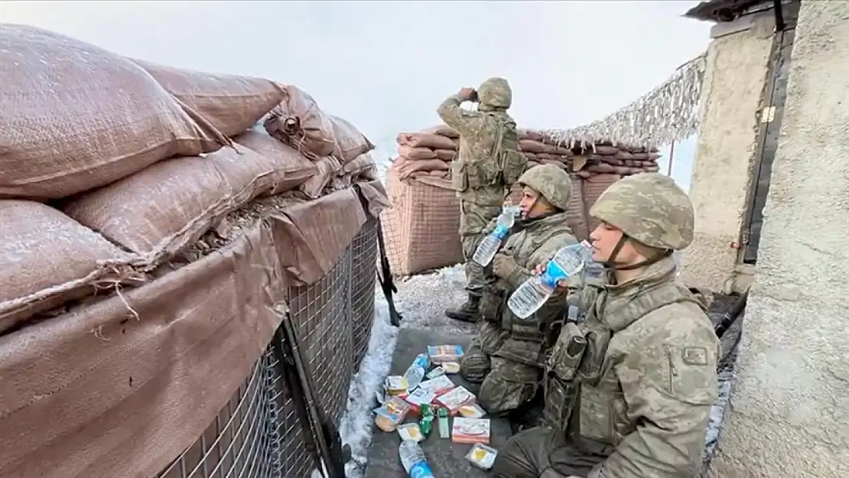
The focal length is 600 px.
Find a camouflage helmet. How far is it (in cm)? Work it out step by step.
Position in the image: (648, 210)
Opposite edges: (601, 194), (692, 225)
Apparent size = sqrt((692 - 601)^2 + (225 - 194)^2) = 96 px
Real size: about 27.5 cm
Distance from the camera = focal length * real size / apparent size = 600 * 27.5 / 96 = 171.9 cm
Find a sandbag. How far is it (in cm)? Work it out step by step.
Position in the image: (174, 199)
Opposite edges: (84, 225), (278, 169)
Apparent size = sqrt((278 - 84)^2 + (225 - 169)^2) = 202 px
Real size: about 40.4 cm
Distance from the camera = focal length * real size / apparent size = 600 * 40.4 / 202 = 120.0 cm
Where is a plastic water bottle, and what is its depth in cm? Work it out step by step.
Position in the image: (549, 279)
Opposite edges: (512, 311), (589, 244)
Apparent size = sqrt((589 - 512)^2 + (311 - 244)^2) = 102 px
Real size: about 35.2 cm
Distance from the camera = focal length * real size / apparent size = 600 * 35.2 / 102 = 207.1 cm
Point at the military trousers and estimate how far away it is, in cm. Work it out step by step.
Position in the image: (473, 239)
Opposite edges: (472, 294), (476, 203)
Apparent size = sqrt((476 - 472)^2 + (294 - 203)^2) = 91 px
Real size: about 59.7 cm
Distance from the camera = focal length * real size / apparent size = 600 * 59.7 / 91 = 393.6 cm
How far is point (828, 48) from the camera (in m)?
1.642
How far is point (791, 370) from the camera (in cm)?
172.8
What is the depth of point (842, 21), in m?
1.613
